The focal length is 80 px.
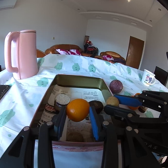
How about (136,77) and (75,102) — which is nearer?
(75,102)

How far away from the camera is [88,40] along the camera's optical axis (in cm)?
406.9

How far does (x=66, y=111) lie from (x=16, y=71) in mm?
295

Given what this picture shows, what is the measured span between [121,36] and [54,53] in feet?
11.880

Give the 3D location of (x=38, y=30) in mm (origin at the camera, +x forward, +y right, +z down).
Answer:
(1773, -1373, -1729)

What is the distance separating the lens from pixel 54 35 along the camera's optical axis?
95.18 inches

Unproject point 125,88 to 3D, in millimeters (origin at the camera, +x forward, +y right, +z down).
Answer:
(327, 190, 18)

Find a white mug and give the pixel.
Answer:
(148,77)

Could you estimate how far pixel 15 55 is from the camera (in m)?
0.212

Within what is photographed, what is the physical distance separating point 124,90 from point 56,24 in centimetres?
324.1

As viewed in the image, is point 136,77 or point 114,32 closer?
point 136,77

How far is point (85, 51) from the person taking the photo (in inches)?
162.64

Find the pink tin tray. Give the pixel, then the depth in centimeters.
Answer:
(80, 80), 25.5 centimeters

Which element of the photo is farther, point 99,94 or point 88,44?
point 88,44

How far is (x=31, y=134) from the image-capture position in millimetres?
53

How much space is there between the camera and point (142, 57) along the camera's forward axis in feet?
10.883

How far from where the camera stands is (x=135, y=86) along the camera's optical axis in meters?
0.343

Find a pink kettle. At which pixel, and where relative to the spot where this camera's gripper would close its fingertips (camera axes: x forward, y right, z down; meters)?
(21, 54), offset (0.100, -0.238, -0.167)

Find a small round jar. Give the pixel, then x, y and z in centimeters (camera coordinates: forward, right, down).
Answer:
(62,100), at (15.7, -4.6, 3.4)

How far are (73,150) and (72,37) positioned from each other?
4033 mm

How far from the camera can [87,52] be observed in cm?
408.8
